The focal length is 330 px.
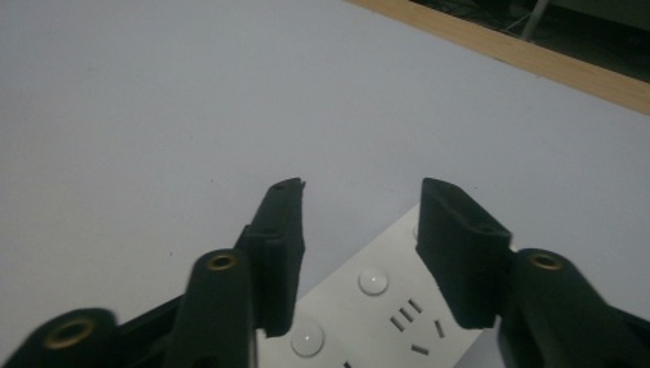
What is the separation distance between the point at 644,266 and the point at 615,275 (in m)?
0.02

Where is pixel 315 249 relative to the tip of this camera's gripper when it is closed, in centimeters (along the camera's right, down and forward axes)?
(-1.5, 3.5, 9.9)

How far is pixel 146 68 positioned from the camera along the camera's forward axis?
1.078ft

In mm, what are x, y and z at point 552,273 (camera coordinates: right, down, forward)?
(43, 17, 63)

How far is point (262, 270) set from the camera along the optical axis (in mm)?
73

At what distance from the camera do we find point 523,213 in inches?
9.09

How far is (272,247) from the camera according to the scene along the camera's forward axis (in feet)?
0.24

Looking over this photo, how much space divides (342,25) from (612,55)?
57.20 inches

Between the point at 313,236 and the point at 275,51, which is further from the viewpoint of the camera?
the point at 275,51

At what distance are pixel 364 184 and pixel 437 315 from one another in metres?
0.11

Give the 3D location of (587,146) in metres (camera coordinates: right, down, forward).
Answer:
(0.216, -0.031, 0.271)

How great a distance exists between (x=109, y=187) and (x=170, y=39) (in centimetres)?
20.4

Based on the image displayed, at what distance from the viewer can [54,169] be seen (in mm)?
248

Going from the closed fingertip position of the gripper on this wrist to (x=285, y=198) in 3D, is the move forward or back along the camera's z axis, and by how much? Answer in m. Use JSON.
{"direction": "back", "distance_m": 0.022}

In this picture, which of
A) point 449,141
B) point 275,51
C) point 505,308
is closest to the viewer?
point 505,308

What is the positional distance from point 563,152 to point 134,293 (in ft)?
1.06

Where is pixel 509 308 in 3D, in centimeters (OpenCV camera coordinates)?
(3.9, 2.6, 6.9)

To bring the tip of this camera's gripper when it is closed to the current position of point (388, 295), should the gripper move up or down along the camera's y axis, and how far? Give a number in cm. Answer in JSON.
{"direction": "down", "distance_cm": 4.8}

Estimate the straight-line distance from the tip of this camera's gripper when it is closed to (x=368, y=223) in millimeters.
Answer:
116

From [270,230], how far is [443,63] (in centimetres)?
32.4

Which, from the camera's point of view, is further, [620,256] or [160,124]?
[160,124]

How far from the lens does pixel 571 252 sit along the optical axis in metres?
0.21

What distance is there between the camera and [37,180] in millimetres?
242

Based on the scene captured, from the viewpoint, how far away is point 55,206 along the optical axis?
228 millimetres

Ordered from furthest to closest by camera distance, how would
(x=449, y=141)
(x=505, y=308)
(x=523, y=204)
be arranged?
(x=449, y=141)
(x=523, y=204)
(x=505, y=308)

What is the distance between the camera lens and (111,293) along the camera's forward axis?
0.19 metres

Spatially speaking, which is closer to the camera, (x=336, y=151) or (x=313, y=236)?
(x=313, y=236)
